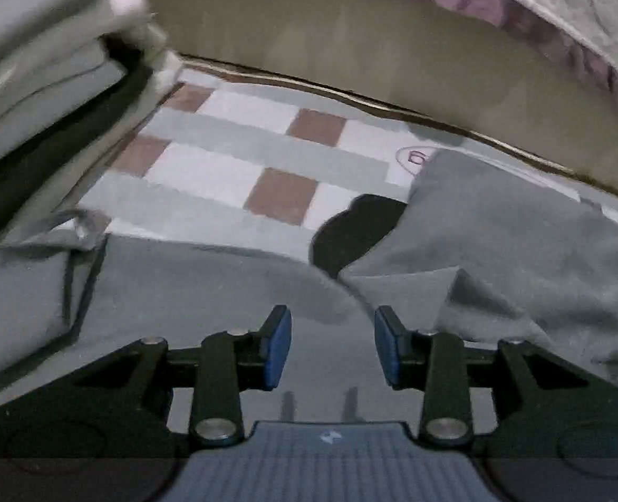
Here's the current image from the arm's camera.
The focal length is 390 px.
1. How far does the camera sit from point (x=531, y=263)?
34.8 centimeters
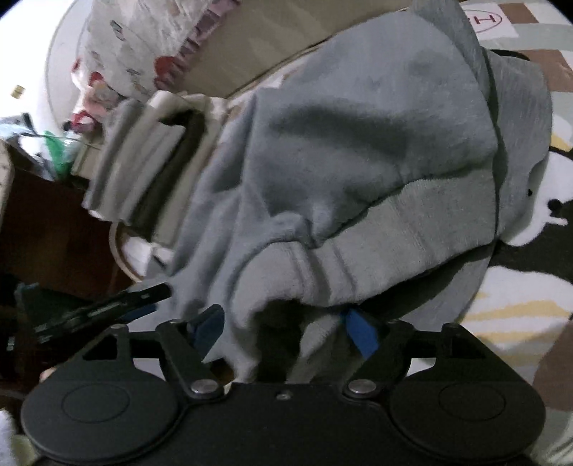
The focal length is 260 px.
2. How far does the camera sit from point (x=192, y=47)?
46.9 centimeters
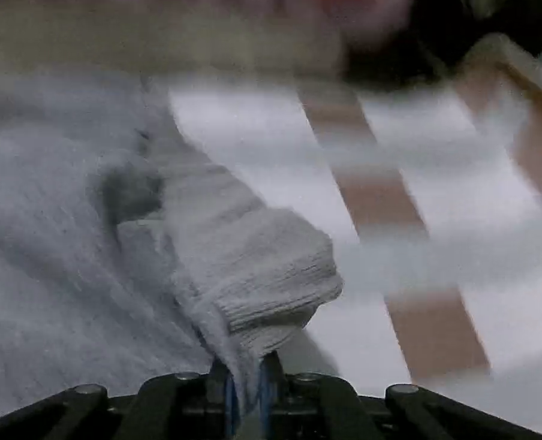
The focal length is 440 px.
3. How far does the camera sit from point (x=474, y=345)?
29.0 centimeters
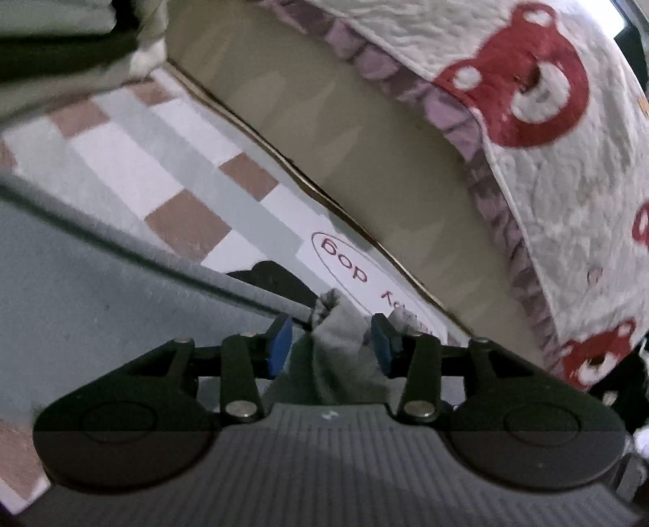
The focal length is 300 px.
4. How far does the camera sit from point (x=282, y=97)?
39.2 centimeters
